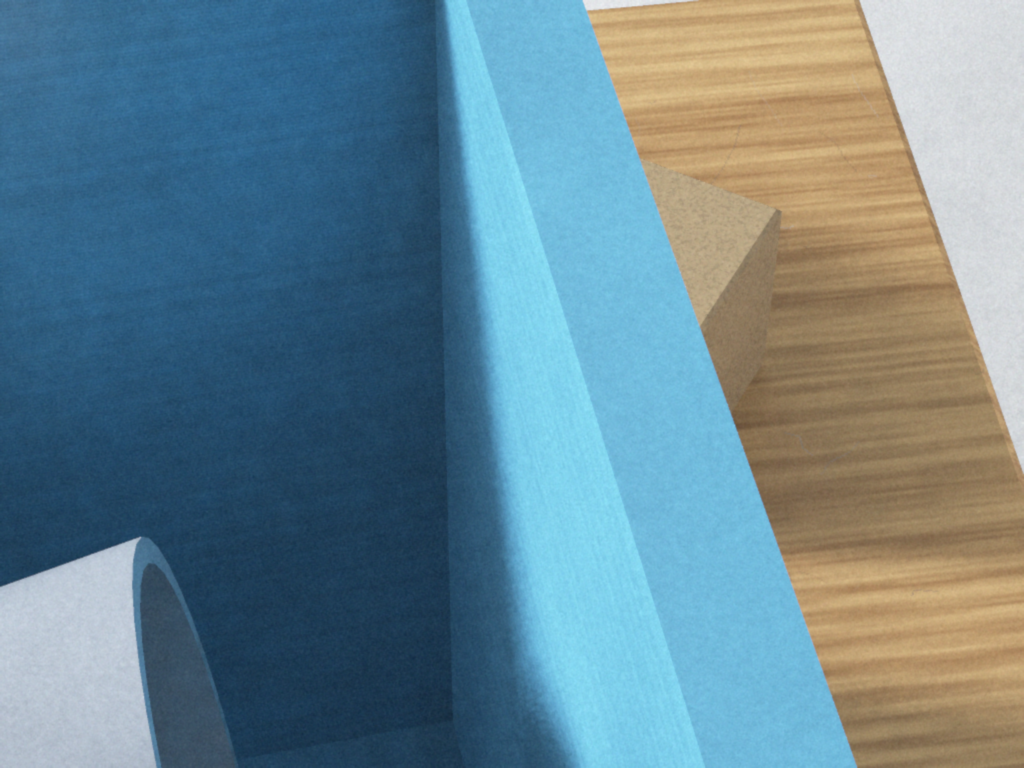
how far away is the point at column 213, row 244 from the camera in this shot
Answer in cm. Depth: 31.0 cm.
Is distance camera to the point at column 728, row 89 smaller than 110 cm? (yes/no) yes
Can you tell if the point at column 416, row 618 is more than 20 cm away from the camera? (yes/no) yes
Can you tell how far the point at column 20, row 425 is from the camera (cm)? 32.8 cm or so.
Depth estimate for the point at column 550, row 617, please. Answer in cm. It's 27.7 cm away.
